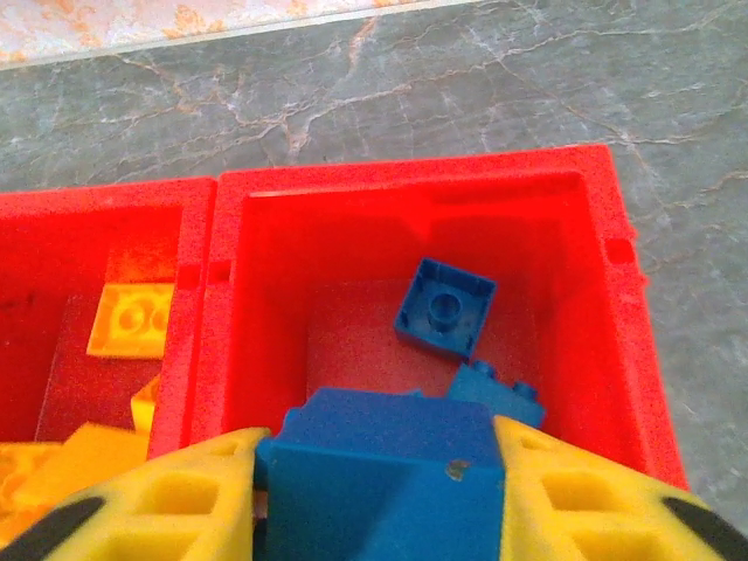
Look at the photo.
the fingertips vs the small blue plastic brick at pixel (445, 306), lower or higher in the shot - lower
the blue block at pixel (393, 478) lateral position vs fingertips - right by 2 mm
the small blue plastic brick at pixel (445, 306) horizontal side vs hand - right
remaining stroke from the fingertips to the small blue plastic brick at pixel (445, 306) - 89 mm
